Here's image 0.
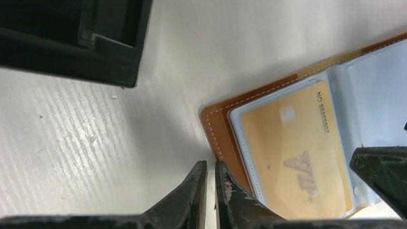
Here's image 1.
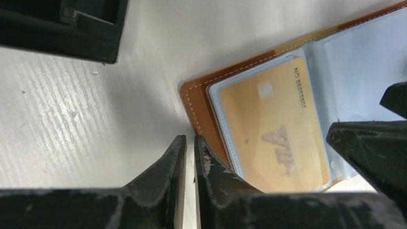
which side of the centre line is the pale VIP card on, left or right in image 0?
right
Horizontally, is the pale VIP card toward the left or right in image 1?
right
